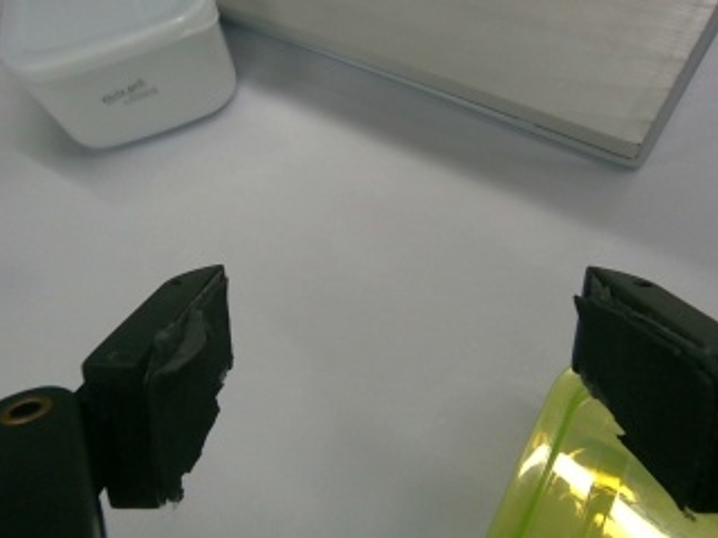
Operator: Which is the closer of the two, point [409, 469] or point [337, 209]?
Robot: point [409, 469]
Operator: How far do you reckon point [337, 209] is from the bowl at [115, 61]? Report lengths in centimeters. Round it.
Robot: 13 cm
Operator: Compare the depth of point [286, 173] and point [490, 386]; which is closer to the camera?
Robot: point [490, 386]
